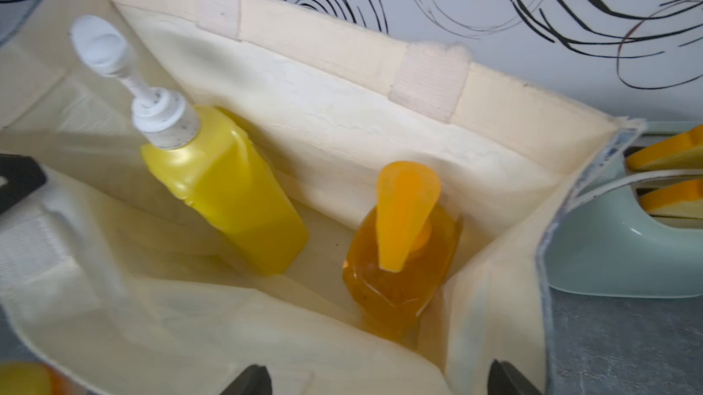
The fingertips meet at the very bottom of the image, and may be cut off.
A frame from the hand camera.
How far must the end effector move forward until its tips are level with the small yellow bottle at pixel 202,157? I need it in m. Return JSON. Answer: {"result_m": 0.139}
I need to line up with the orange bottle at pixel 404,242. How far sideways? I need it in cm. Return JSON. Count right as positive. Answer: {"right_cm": 1.1}
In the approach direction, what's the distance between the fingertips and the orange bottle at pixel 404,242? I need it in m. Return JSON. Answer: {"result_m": 0.046}
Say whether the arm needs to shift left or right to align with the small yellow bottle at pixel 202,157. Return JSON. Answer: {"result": "left"}
